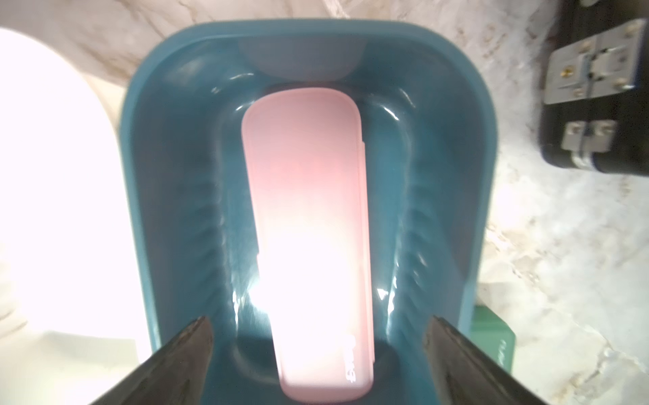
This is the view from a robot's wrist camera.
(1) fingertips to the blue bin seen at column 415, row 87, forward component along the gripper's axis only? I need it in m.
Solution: 0.067 m
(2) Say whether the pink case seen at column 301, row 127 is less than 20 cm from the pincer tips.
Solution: yes
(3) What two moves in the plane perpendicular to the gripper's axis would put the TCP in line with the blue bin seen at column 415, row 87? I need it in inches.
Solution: right: 1.9 in / up: 3.3 in
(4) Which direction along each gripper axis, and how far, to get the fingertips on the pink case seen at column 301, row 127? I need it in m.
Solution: left: 0.012 m / up: 0.064 m / forward: 0.076 m
